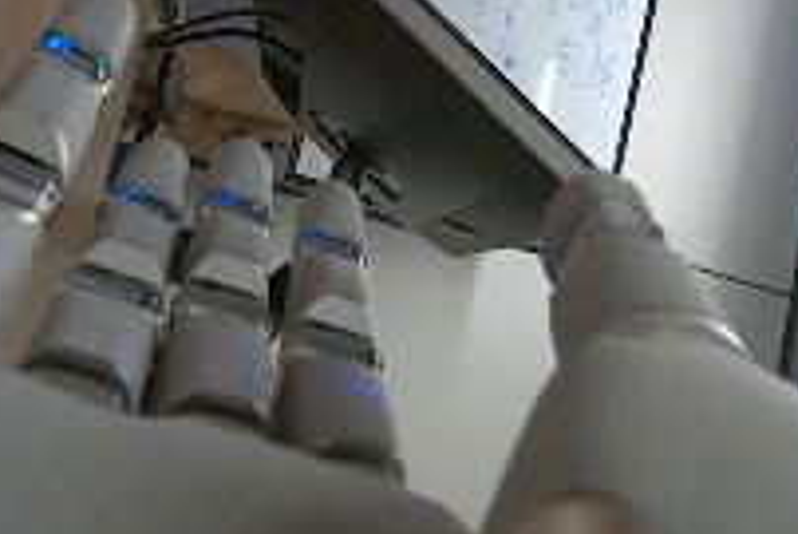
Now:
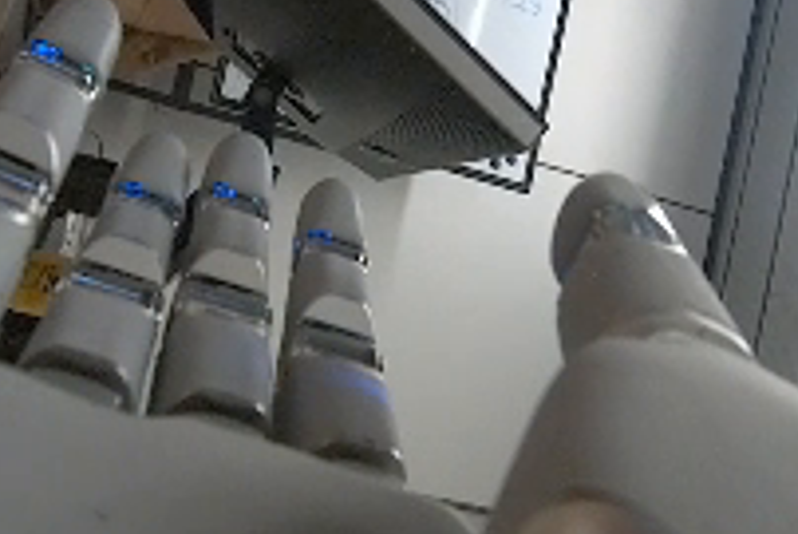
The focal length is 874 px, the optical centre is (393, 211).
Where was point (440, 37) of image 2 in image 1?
[526, 119]
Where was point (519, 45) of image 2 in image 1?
[588, 121]
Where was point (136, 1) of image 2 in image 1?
[218, 82]
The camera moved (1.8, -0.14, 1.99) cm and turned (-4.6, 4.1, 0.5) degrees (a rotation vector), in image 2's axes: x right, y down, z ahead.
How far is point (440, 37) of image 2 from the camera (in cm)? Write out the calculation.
Match in image 1: (526, 119)
Lens distortion: small, but non-square pixels can throw off triangulation
Depth: about 62.5 cm
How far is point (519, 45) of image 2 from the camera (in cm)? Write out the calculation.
Match in image 1: (588, 121)
Lens distortion: small, but non-square pixels can throw off triangulation
Depth: about 211.1 cm
